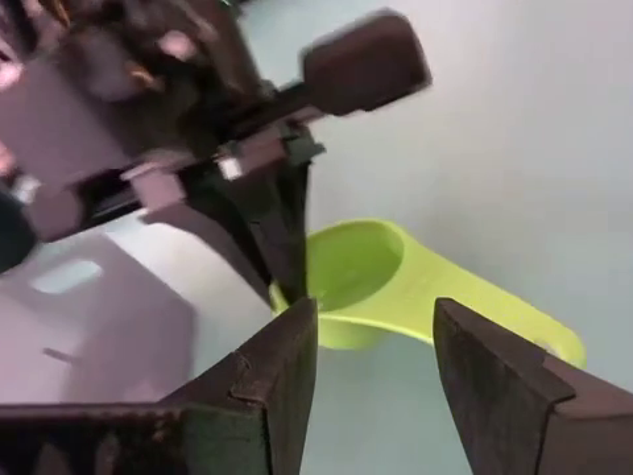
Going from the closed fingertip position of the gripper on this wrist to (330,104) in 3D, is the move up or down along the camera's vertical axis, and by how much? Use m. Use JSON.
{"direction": "up", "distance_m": 0.065}

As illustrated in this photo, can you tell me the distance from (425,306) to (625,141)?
16.3 centimetres

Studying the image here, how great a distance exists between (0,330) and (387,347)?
0.274 m

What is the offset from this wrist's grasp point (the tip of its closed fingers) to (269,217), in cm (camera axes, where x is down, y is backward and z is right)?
(-2.9, -7.0, -3.5)

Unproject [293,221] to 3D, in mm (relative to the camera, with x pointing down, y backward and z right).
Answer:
(-7, -187, -10)

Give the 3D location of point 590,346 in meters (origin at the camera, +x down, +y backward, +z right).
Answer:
(0.048, -0.180, 0.120)

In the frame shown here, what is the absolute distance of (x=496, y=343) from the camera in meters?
0.076

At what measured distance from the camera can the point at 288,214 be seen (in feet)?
0.603

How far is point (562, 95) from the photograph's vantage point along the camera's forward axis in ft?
0.851

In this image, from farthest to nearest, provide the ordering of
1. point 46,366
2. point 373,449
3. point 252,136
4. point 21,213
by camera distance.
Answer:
point 21,213 → point 46,366 → point 373,449 → point 252,136

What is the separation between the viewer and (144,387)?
0.960ft

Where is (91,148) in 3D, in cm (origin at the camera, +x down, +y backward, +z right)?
(-2.7, -13.2, -6.8)

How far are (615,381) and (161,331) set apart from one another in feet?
0.906

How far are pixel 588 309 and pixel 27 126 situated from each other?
0.227m

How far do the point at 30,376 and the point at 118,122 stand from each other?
10.94 inches

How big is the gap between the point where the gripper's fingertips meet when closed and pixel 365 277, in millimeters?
103

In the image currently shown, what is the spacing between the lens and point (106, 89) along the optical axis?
0.124 metres

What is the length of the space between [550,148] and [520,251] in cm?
7.1

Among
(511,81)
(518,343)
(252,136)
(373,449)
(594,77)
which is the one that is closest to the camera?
(518,343)

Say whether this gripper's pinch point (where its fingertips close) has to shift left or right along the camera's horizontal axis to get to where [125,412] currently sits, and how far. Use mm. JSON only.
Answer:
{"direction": "left", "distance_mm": 31}

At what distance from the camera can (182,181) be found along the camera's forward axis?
0.573 ft

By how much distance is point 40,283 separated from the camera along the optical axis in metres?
0.304

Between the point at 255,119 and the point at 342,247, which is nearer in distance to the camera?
the point at 255,119

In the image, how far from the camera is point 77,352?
343mm

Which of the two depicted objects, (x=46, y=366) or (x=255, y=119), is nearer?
(x=255, y=119)

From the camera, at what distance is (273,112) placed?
6.51 inches

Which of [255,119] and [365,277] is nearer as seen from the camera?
[255,119]
